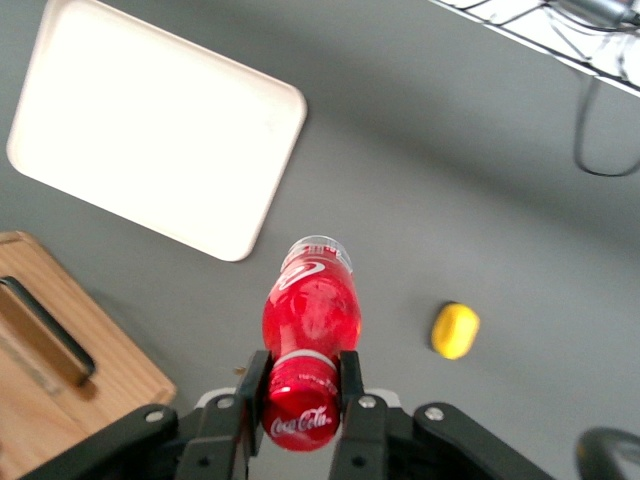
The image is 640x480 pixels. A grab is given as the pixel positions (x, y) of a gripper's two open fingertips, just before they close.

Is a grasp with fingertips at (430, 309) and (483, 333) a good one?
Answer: Yes

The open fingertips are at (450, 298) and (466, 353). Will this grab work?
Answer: Yes

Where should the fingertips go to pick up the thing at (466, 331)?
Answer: [[430, 320], [479, 331]]

